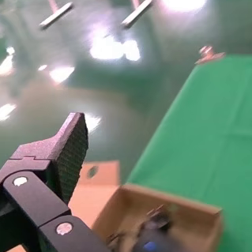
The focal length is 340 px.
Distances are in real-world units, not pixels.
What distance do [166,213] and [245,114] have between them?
1.008 feet

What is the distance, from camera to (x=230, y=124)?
71.6 centimetres

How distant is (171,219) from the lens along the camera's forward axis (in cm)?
55.7

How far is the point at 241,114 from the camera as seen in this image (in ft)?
2.390

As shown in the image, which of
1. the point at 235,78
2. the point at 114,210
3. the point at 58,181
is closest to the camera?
the point at 58,181

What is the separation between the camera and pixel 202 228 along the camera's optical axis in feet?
1.747

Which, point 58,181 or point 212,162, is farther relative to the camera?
point 212,162

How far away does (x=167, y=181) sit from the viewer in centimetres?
65.1

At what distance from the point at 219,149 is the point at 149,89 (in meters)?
1.328

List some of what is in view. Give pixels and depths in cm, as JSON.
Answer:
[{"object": "box", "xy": [192, 218], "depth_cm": 53.7}]

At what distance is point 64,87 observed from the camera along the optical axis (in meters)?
2.244

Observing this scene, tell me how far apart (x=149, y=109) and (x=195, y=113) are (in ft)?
3.536

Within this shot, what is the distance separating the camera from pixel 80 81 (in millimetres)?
2247

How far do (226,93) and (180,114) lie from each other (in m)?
0.123

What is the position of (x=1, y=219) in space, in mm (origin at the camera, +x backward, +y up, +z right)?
(-107, -27, -35)

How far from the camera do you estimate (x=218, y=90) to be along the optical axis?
0.809m

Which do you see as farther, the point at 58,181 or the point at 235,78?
the point at 235,78

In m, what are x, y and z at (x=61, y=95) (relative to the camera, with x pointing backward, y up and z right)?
(-2.184, 0.193, -0.387)
